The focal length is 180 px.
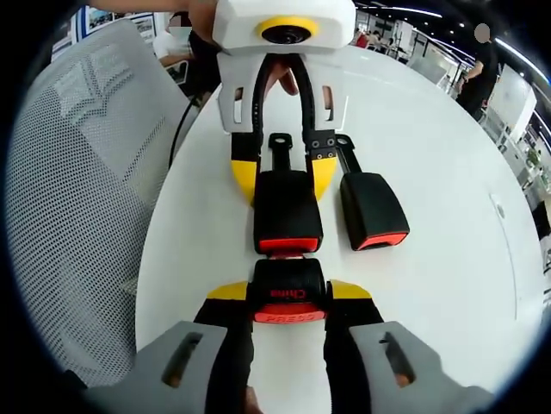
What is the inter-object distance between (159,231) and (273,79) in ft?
0.580

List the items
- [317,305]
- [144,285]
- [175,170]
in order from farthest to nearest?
[175,170], [144,285], [317,305]

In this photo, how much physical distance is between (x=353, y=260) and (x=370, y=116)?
25.1 cm

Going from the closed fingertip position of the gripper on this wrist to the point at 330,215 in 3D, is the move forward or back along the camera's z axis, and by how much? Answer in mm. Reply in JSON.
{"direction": "forward", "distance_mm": 42}

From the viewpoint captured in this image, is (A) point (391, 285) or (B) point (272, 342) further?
(A) point (391, 285)

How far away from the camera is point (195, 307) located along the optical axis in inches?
4.65

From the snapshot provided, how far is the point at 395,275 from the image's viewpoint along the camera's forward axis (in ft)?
0.448

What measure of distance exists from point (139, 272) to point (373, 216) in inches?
8.59

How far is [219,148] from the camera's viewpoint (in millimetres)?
214

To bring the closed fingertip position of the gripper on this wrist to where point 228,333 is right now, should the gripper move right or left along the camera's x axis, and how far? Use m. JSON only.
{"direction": "left", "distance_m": 0.026}

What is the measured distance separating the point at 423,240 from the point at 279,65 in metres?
0.222

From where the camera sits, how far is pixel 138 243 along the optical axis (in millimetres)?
155

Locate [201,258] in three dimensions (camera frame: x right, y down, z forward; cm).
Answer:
(-6.8, 4.5, 14.1)

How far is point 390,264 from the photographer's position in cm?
14.3

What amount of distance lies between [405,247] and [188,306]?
8.15 inches

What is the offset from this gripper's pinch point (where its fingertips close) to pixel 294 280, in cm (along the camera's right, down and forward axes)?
(0.4, -1.4, -1.5)

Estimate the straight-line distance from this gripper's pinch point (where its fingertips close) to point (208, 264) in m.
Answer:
0.068

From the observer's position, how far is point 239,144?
0.131 metres

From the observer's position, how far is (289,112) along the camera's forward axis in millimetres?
260

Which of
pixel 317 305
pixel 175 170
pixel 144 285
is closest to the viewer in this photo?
pixel 317 305

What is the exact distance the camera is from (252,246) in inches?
5.90

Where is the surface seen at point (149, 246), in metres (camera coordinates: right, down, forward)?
(-0.130, 0.040, 0.142)

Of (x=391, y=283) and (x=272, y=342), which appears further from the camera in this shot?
(x=391, y=283)

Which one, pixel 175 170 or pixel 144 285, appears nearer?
pixel 144 285

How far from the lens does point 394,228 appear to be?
127mm

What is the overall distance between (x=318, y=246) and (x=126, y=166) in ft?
0.712

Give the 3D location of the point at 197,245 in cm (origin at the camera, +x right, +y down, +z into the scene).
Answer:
(-7.5, 3.5, 14.7)
